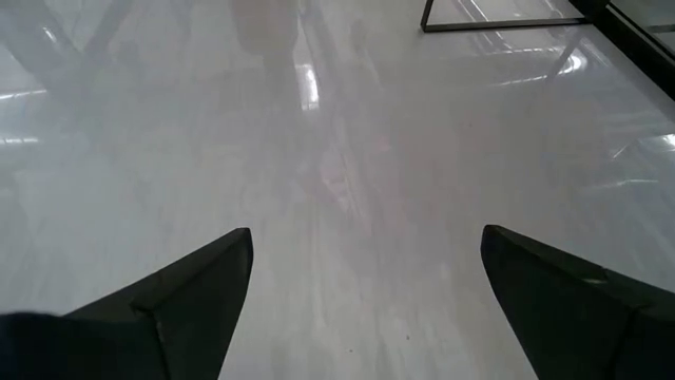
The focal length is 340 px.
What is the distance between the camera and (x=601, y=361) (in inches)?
2.56

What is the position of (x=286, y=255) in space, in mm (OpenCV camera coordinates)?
(-31, 41, 210)

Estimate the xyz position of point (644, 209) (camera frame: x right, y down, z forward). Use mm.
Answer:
(225, 15, 245)

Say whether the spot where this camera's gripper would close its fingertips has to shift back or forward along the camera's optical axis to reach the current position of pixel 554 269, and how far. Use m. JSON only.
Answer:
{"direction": "back", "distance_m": 0.033}

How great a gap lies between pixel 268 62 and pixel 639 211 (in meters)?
0.32

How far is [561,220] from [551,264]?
192mm

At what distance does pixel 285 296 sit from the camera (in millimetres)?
196

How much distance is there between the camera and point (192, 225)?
0.713 feet

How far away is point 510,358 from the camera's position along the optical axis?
18.5 centimetres

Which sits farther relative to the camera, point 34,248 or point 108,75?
point 108,75

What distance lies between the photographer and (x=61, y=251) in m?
0.20

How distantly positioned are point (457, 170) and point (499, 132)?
2.35 inches

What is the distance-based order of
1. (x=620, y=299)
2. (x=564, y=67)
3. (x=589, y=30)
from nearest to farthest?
1. (x=620, y=299)
2. (x=564, y=67)
3. (x=589, y=30)

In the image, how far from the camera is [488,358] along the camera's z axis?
184mm

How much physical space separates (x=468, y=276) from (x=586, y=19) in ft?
1.16

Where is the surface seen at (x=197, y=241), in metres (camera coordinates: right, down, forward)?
(-0.087, 0.032, 0.212)

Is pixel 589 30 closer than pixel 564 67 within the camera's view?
No

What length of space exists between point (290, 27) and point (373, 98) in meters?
0.13

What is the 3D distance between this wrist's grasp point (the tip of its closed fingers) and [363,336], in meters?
0.10

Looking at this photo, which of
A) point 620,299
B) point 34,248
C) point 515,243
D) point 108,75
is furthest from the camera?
point 108,75

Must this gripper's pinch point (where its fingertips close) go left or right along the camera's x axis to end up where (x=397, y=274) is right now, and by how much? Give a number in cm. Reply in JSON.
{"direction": "right", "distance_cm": 2.6}

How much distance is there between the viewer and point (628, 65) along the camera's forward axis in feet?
1.10

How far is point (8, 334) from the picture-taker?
0.03 m

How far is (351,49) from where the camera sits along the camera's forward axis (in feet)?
1.08

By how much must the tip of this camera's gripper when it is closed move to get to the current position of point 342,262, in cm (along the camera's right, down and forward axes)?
(-0.7, 2.6, 10.0)

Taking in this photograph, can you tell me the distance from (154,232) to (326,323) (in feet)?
0.40

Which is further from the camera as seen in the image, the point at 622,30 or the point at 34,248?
the point at 622,30
